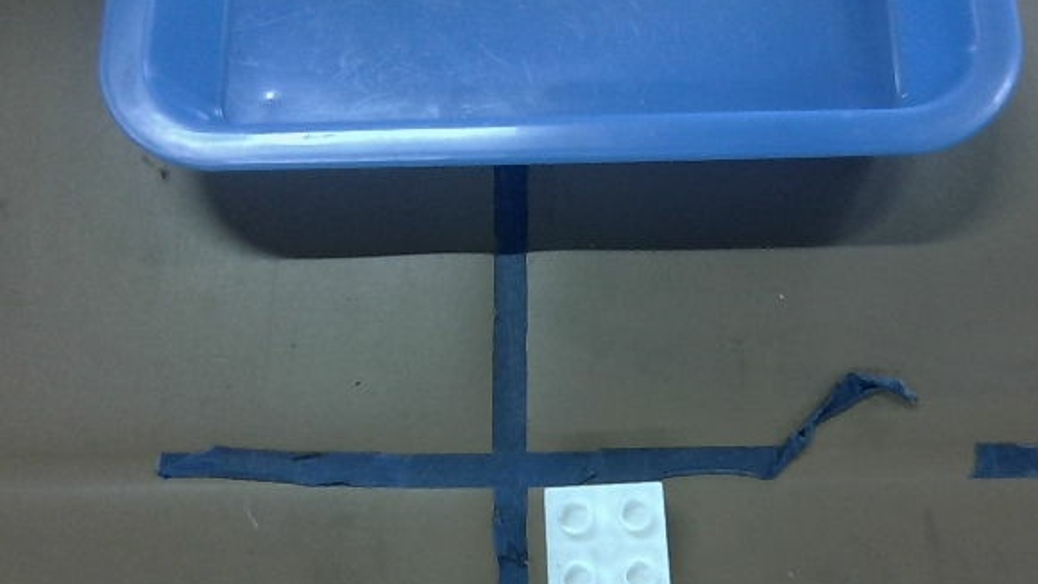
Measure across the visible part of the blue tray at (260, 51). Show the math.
Real size ≈ 26.1 cm
Opposite edges: (102, 51), (1019, 51)
Size in pixels = 1019 − 102 = 917 px
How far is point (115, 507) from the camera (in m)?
0.24
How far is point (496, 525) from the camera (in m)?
0.24
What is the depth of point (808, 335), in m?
0.25
